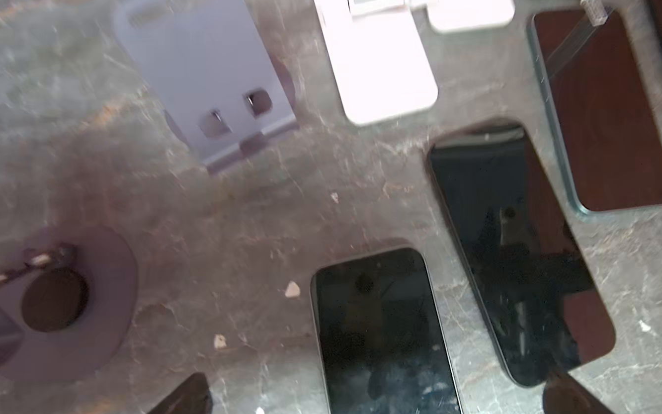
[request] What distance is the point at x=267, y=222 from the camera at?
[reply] The point at x=267, y=222 sits about 22.1 cm away.
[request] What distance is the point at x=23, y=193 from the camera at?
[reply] The point at x=23, y=193 sits about 24.0 cm away.
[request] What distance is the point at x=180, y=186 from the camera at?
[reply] The point at x=180, y=186 sits about 23.1 cm away.
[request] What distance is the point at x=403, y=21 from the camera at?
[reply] The point at x=403, y=21 sits about 23.8 cm away.
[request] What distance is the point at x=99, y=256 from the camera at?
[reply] The point at x=99, y=256 sits about 22.6 cm away.
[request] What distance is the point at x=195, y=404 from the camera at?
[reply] The point at x=195, y=404 sits about 9.3 cm away.
